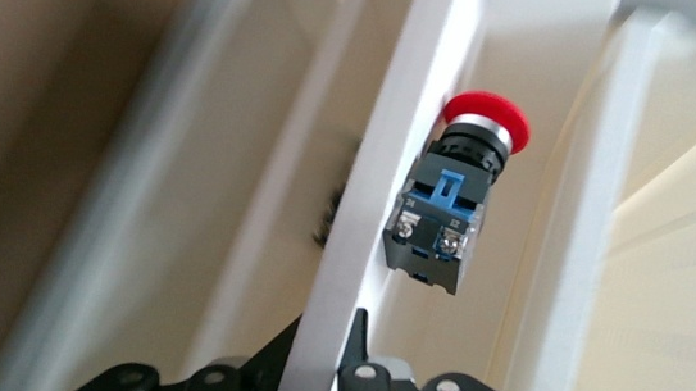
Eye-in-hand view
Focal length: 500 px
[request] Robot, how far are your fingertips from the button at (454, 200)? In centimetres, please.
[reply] 6 cm, roughly.
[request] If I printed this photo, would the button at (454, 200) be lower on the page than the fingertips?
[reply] No.
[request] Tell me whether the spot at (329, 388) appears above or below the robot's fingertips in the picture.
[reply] In the picture, the spot at (329, 388) is below the robot's fingertips.
